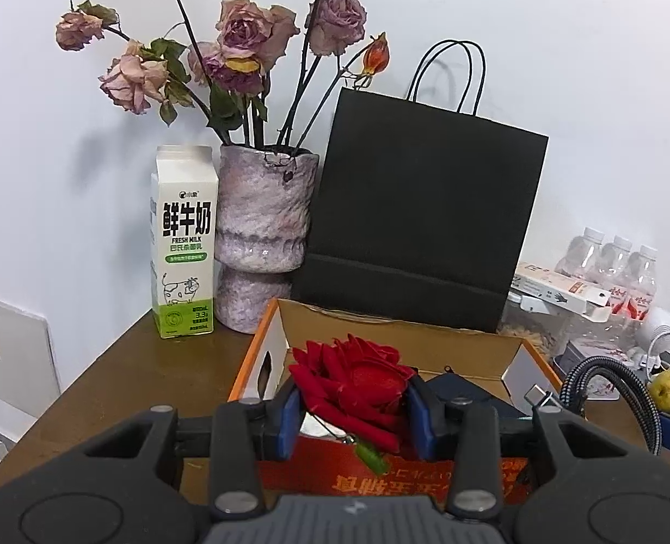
Operator: Could you estimate how far the surface at (x=317, y=284) is from the camera? A rough figure will do.
Robot: I'd estimate 50cm.
Operator: Between the surface at (x=200, y=228) and the surface at (x=227, y=7), which is at greater depth?
Robot: The surface at (x=200, y=228) is deeper.
Operator: Could you estimate how far the surface at (x=284, y=357) is from the camera? A rough figure will do.
Robot: 48cm or so.
Operator: Give me the depth of the surface at (x=166, y=287). A rough figure will do.
Robot: Approximately 46cm.
Operator: Tell me how far it is between the surface at (x=317, y=284) and the surface at (x=245, y=327). A rough figure will do.
Robot: I'd say 12cm.
Operator: i need the depth for the surface at (x=245, y=327)
A rough figure will do.
Robot: Looks like 52cm.
